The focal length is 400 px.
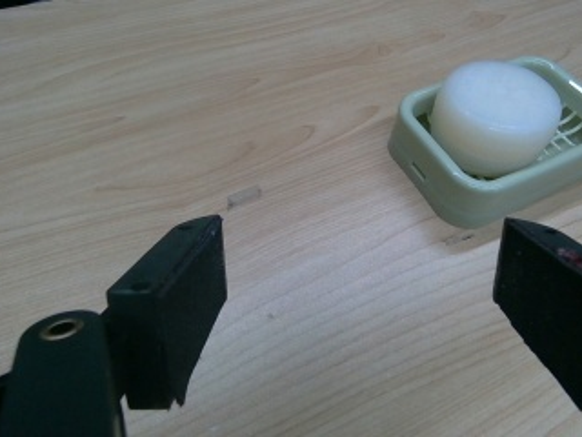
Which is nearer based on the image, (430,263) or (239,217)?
(430,263)

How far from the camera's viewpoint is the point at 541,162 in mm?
200

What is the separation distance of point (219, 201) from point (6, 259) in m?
0.115

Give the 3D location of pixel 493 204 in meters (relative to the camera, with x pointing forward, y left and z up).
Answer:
(0.203, -0.109, 0.007)

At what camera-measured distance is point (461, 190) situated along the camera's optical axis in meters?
0.200

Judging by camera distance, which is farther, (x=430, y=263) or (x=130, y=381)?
(x=430, y=263)

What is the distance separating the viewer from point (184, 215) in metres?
0.233

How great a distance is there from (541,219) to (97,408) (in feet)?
0.791

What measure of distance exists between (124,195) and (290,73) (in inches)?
5.87

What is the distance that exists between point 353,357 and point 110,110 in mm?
232

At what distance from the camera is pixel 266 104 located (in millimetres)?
282

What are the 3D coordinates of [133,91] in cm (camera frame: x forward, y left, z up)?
(29.4, 11.3, 9.1)

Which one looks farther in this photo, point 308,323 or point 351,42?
point 351,42

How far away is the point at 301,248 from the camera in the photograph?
21.7cm

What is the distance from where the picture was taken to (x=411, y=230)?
0.722 feet

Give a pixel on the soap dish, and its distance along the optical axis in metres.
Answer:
[468, 195], 0.200 metres

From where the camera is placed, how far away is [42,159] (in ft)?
0.856

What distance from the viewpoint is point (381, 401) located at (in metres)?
0.173
